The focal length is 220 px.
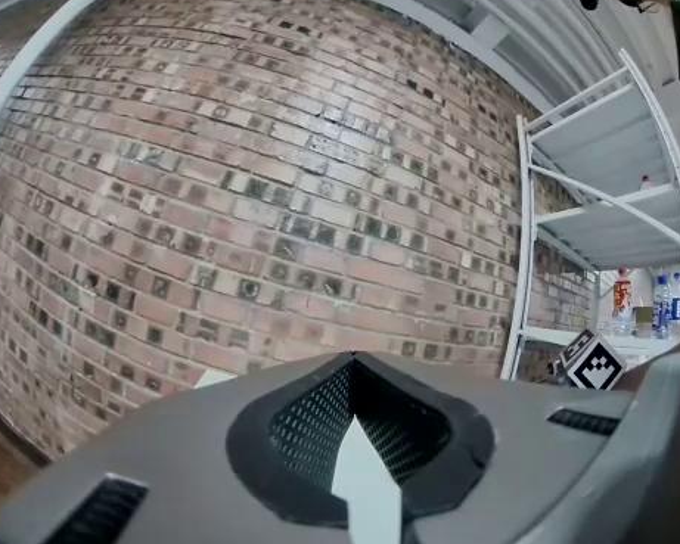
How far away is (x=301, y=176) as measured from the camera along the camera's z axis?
55.2cm

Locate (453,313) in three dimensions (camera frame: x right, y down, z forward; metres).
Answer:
(0.357, 0.140, 0.661)

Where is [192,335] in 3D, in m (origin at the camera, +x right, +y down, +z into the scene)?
(-0.354, 0.162, 0.493)

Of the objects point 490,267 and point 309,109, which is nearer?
point 309,109

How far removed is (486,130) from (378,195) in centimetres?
66.3

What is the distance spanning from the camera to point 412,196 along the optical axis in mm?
629

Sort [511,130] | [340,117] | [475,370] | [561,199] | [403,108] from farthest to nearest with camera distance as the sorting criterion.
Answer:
[561,199] → [511,130] → [475,370] → [403,108] → [340,117]

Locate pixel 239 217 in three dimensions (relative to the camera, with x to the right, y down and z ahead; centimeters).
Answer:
(-25.0, -12.9, 51.8)

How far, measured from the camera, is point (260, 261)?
53.0 centimetres

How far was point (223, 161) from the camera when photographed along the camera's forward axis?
50.4cm

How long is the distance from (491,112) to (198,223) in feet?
4.156

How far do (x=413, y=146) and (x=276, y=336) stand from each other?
703 millimetres

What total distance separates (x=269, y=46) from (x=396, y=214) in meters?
0.739

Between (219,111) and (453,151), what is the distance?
79.5 centimetres

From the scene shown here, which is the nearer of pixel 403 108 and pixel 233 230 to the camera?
pixel 233 230

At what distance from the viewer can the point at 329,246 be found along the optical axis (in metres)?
0.571

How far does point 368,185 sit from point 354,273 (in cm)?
25.5

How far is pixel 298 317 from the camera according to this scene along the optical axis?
552 mm

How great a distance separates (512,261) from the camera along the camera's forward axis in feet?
2.414

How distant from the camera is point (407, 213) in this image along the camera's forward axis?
0.624m

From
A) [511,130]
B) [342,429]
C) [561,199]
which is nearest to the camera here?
[342,429]

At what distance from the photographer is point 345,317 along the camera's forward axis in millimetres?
579

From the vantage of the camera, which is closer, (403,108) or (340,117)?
(340,117)
